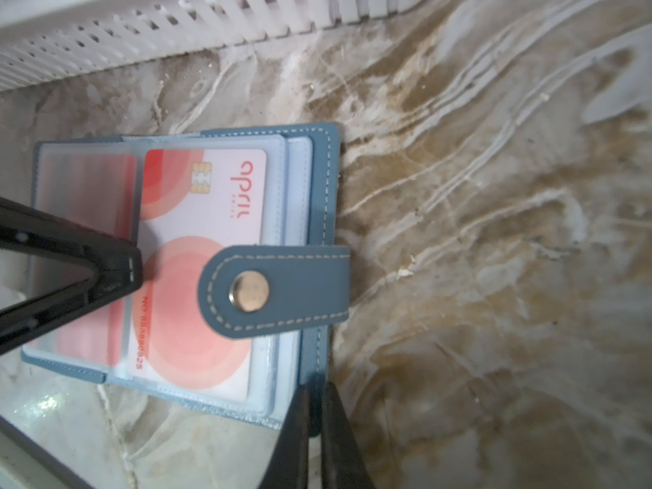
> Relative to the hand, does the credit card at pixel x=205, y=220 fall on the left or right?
left
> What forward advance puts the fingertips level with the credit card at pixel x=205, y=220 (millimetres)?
34 mm
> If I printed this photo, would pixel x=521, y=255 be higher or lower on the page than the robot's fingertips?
higher
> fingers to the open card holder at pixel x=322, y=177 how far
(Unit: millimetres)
71 mm
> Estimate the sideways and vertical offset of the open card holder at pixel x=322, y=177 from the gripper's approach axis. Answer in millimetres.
right by 4 mm, then up by 64 mm
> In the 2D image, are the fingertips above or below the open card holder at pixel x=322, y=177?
below
